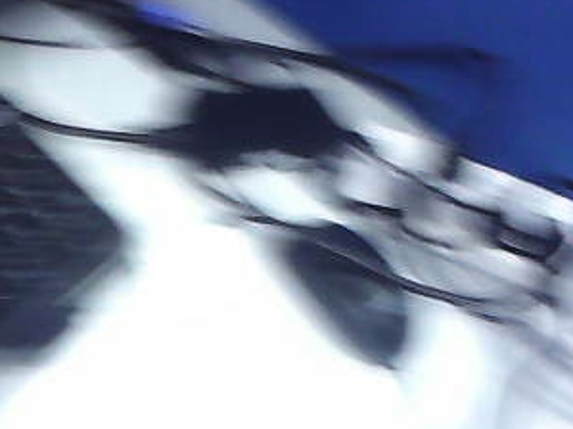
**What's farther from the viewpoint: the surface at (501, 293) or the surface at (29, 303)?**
surface at (501, 293)

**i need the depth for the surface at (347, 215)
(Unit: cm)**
62.9

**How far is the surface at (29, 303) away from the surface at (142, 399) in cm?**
8.1

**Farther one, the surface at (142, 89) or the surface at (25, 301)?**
surface at (142, 89)

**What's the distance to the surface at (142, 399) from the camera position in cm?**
47.1

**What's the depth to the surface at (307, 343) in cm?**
52.6

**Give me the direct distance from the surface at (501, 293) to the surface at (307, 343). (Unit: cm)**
18.7

